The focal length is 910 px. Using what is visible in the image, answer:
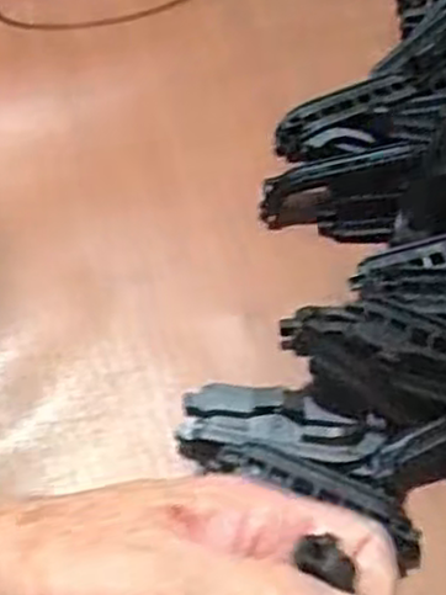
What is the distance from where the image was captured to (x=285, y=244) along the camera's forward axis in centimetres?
40.6

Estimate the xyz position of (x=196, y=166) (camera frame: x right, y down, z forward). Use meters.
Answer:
(-0.012, -0.061, 0.424)

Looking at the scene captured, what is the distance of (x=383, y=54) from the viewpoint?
0.454 metres

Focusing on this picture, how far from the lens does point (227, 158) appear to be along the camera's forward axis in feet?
1.400

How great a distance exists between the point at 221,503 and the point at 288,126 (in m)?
0.233

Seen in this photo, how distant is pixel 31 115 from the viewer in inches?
17.18

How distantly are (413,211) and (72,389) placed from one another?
162 mm

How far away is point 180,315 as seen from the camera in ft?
1.269

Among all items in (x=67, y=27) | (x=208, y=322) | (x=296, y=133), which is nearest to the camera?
(x=208, y=322)

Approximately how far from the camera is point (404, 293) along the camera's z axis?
1.184 ft

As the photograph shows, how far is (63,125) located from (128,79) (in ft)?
0.143

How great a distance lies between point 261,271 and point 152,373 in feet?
0.227

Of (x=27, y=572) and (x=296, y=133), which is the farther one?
(x=296, y=133)

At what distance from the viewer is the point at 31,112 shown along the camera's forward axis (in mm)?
437

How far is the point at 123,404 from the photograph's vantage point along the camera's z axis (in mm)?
361

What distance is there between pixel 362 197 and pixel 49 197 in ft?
0.460

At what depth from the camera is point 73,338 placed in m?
0.375

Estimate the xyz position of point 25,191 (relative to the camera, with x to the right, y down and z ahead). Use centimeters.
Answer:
(-9.0, -4.8, 41.1)

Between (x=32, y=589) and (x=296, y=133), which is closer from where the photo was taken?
(x=32, y=589)

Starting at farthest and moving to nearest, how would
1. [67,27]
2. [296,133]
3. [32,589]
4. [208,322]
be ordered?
[67,27]
[296,133]
[208,322]
[32,589]

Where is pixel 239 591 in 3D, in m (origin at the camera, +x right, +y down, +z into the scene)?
(0.004, 0.068, 0.219)

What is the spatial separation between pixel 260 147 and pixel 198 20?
0.095 m

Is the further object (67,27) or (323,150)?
(67,27)
